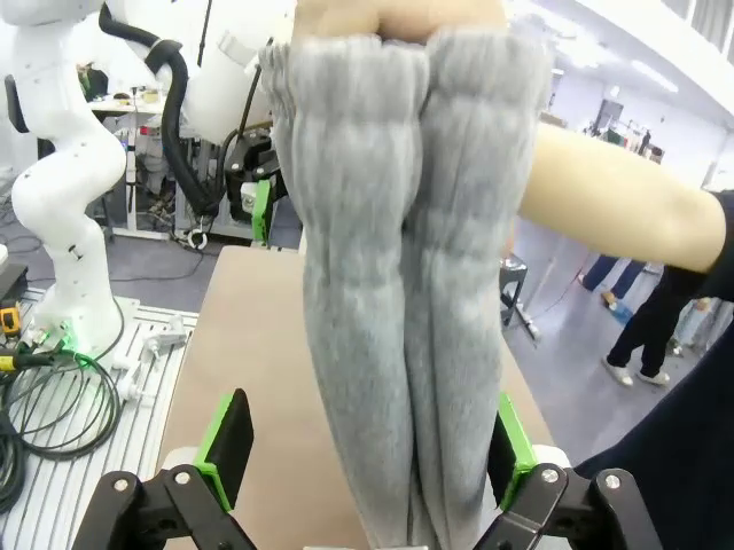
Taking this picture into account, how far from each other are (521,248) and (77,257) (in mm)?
3526

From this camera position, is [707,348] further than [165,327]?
Yes

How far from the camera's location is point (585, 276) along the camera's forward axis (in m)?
3.20

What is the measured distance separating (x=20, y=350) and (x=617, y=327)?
344.2 centimetres

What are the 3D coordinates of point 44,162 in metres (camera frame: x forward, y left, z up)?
(0.476, 0.493, 0.189)

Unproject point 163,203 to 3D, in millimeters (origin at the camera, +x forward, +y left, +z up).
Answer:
(2577, 1397, 567)

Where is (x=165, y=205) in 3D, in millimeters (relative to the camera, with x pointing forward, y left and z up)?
(2573, 1374, 548)

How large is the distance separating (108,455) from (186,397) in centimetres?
20.2

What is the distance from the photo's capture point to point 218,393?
54.3cm

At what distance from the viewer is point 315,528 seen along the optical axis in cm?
41.7

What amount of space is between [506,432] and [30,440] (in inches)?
29.09

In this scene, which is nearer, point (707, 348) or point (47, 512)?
point (47, 512)

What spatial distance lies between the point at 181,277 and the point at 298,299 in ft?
5.38

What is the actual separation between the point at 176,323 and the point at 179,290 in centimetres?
140.1

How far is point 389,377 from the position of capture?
100 millimetres

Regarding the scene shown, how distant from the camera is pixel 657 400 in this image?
2177 mm

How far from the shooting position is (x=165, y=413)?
64.2 centimetres

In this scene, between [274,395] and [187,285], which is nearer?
[274,395]

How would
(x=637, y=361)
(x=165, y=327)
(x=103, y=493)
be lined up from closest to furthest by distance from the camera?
(x=103, y=493), (x=165, y=327), (x=637, y=361)

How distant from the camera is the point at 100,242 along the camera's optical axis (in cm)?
62.6

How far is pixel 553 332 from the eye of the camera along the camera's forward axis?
254.5 cm

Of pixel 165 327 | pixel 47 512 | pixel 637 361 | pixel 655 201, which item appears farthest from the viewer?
pixel 637 361

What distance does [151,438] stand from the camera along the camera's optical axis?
1.945ft
